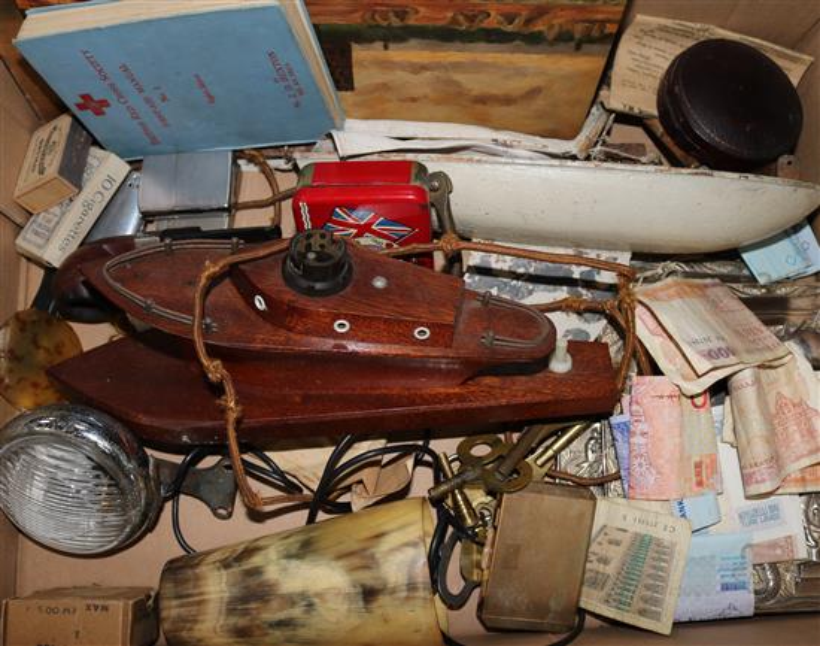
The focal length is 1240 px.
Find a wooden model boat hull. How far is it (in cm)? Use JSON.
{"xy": [309, 406], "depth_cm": 78.2}
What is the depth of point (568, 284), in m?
0.88
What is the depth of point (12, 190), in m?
0.90
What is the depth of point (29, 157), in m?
0.91
